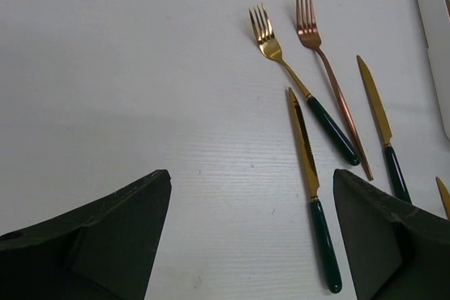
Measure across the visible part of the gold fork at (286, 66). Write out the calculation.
Actual size ≈ 18.7 cm
Endpoints: (250, 9), (345, 159)
Apparent size = √((345 − 250)² + (159 − 9)²) = 178 px
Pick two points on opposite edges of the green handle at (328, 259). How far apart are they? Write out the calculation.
Actual size ≈ 8.0 cm
Endpoints: (313, 201), (337, 292)
Apparent size = √((337 − 313)² + (292 − 201)²) = 94 px
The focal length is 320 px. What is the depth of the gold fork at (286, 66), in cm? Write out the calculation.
Distance = focal length × actual size ÷ apparent size = 320 × 18.7 ÷ 178 = 33.6 cm
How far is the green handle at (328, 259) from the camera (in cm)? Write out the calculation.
Distance = focal length × actual size ÷ apparent size = 320 × 8.0 ÷ 94 = 27.2 cm
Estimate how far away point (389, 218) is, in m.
0.09
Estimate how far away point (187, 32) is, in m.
0.30
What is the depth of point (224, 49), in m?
0.31
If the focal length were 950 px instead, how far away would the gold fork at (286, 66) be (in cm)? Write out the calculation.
Distance = focal length × actual size ÷ apparent size = 950 × 18.7 ÷ 178 = 99.8 cm
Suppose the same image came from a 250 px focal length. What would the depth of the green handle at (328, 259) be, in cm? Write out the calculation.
Distance = focal length × actual size ÷ apparent size = 250 × 8.0 ÷ 94 = 21.3 cm
